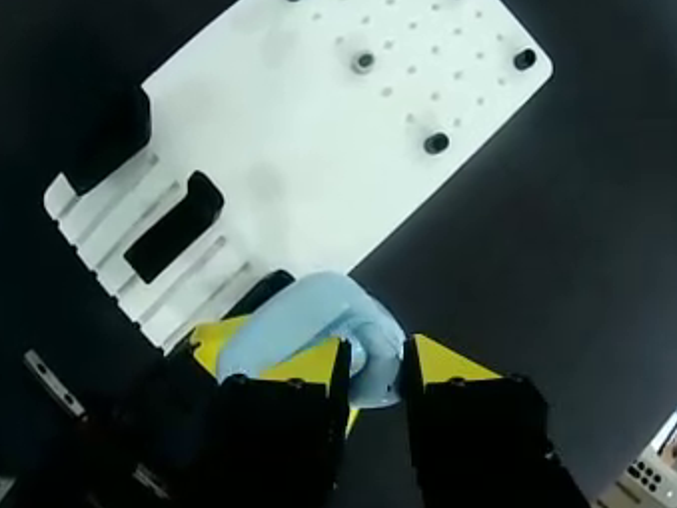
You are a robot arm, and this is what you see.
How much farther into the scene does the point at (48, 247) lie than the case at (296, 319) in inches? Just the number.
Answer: 4.7
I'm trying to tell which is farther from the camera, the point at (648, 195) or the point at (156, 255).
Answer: point at (648, 195)
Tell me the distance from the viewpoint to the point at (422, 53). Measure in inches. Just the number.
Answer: 8.6
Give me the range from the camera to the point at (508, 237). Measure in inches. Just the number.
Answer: 9.6
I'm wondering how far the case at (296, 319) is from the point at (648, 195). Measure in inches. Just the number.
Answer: 11.1
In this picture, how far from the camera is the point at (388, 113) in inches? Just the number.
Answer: 8.7
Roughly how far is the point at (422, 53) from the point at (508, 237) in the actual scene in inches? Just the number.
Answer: 4.8
